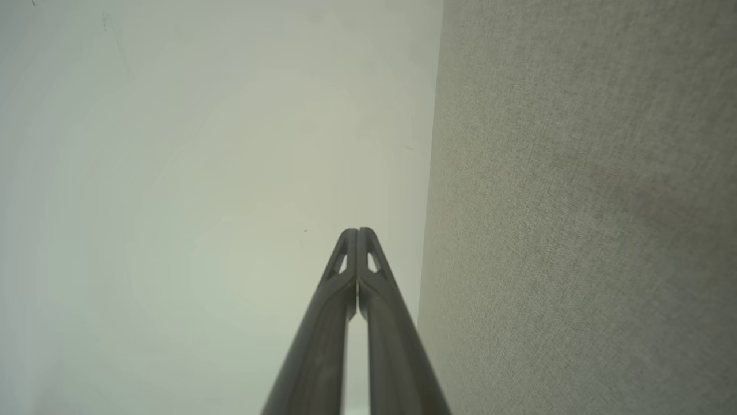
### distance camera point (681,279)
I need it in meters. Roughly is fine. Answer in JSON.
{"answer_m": 0.11}

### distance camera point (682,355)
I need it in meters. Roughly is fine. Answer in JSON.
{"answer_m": 0.11}

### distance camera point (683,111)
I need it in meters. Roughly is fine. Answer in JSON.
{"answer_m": 0.10}

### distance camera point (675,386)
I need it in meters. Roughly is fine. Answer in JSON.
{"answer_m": 0.11}

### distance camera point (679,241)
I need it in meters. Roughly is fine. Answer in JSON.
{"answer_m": 0.11}

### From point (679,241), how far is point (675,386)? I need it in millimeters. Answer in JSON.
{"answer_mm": 60}

